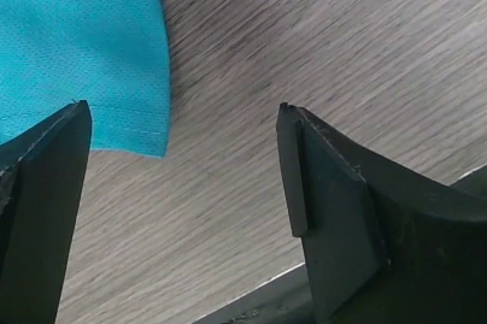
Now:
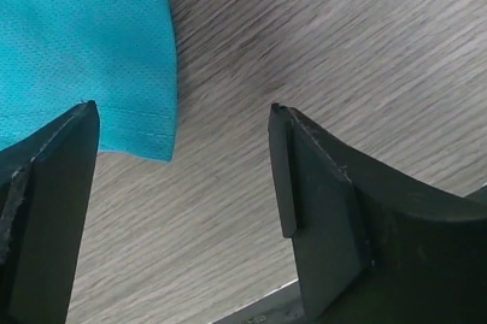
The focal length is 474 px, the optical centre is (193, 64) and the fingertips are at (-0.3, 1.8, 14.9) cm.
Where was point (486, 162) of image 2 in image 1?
[461, 155]
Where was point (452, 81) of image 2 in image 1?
[428, 79]
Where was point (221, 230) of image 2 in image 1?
[213, 225]
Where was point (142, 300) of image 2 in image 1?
[139, 294]
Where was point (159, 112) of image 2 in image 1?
[153, 111]
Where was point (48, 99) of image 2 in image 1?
[49, 99]
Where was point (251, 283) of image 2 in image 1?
[242, 276]
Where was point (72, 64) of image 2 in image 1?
[72, 66]
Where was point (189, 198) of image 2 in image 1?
[183, 193]
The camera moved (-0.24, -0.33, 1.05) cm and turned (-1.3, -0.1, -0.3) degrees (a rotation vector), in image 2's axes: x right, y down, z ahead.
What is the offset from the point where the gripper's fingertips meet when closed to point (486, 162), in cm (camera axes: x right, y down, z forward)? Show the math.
Same point in image 1: (461, 155)
Lens distortion: small
Corrected for the turn = (461, 155) rotated by (1.3, 0.1, 0.3) degrees = (461, 145)
Shift in x = 461 - 486 = -25 px
Pixels from centre = 461 - 193 = 268 px
Depth = (focal length · move right - pixels from centre · move ahead) / shift = (474 · (-0.24) - 268 · 1.05) / (-25) = (-113.76 - 281.4) / (-25) = -395.16 / (-25) = 15.8 cm
Right of the camera = (x - centre x) · depth / focal length = (486 - 193) · 15.8 / 474 = 9.8 cm
Down from the camera = (y - centre y) · depth / focal length = (162 - 64) · 15.8 / 474 = 3.3 cm
Offset = (right, down, depth) - fingertips = (9.8, 3.3, 15.8) - (-0.3, 1.8, 14.9) = (10.1, 1.5, 0.9) cm
Would the fingertips close on that exact spot? no
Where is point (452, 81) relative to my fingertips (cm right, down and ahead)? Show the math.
Same point in image 1: (428, 79)
Lens distortion: small
Corrected for the turn = (428, 79) rotated by (1.3, 0.1, 0.3) degrees = (429, 69)
Shift in x = 429 - 452 = -23 px
Pixels from centre = 429 - 193 = 236 px
Depth = (focal length · move right - pixels from centre · move ahead) / shift = (474 · (-0.24) - 236 · 1.05) / (-23) = (-113.76 - 247.8) / (-23) = -361.56 / (-23) = 15.7 cm
Right of the camera = (x - centre x) · depth / focal length = (452 - 193) · 15.7 / 474 = 8.6 cm
Down from the camera = (y - centre y) · depth / focal length = (81 - 64) · 15.7 / 474 = 0.6 cm
Offset = (right, down, depth) - fingertips = (8.6, 0.6, 15.7) - (-0.3, 1.8, 14.9) = (8.9, -1.2, 0.8) cm
Would the fingertips close on that exact spot? no
